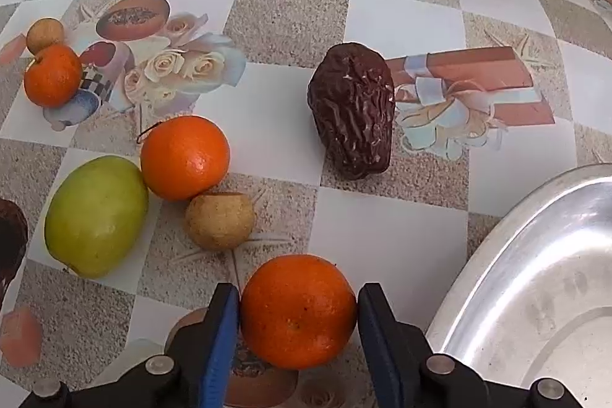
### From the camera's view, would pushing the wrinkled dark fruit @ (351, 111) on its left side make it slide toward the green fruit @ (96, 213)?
No.

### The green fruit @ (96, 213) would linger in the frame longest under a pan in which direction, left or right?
Left.

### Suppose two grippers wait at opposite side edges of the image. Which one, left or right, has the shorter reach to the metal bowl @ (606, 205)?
Right.

